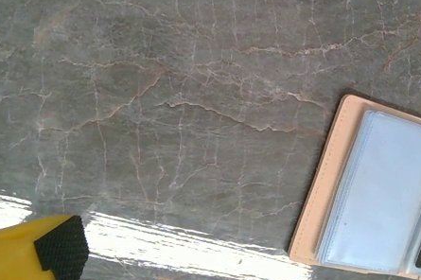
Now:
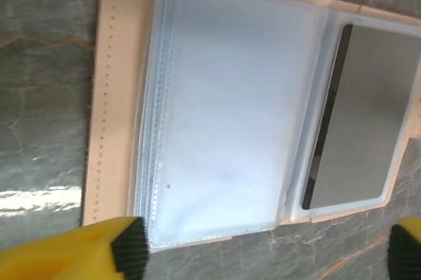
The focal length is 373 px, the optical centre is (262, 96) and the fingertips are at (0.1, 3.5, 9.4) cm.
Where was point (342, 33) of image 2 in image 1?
out of view
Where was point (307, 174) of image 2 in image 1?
out of view
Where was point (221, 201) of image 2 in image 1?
[369, 243]
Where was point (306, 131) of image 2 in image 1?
out of view
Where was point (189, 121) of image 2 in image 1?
[363, 188]
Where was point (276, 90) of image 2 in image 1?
[411, 180]
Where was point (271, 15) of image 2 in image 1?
[416, 135]
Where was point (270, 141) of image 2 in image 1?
[402, 211]
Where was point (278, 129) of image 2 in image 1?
[408, 205]
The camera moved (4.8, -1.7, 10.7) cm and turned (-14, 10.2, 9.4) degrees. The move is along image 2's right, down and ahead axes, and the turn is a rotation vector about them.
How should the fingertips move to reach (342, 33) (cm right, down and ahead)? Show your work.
Match in image 1: out of view, so can't triangulate
Depth ≈ 15.2 cm
Right of the camera = (x - centre x) · depth / focal length = (342 - 262) · 15.2 / 373 = 3.3 cm
Down from the camera = (y - centre y) · depth / focal length = (33 - 96) · 15.2 / 373 = -2.6 cm
Offset = (right, down, depth) - fingertips = (3.3, -2.6, 15.2) - (0.1, 3.5, 9.4) = (3.2, -6.1, 5.8) cm
Would the fingertips close on that exact spot? no
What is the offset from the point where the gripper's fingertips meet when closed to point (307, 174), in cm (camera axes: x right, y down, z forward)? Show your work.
Match in image 1: out of view, so can't triangulate
Depth ≈ 16.6 cm
Right of the camera = (x - centre x) · depth / focal length = (307 - 262) · 16.6 / 373 = 2.0 cm
Down from the camera = (y - centre y) · depth / focal length = (174 - 96) · 16.6 / 373 = 3.5 cm
Offset = (right, down, depth) - fingertips = (2.0, 3.5, 16.6) - (0.1, 3.5, 9.4) = (1.9, 0.0, 7.2) cm
Would the fingertips close on that exact spot? no
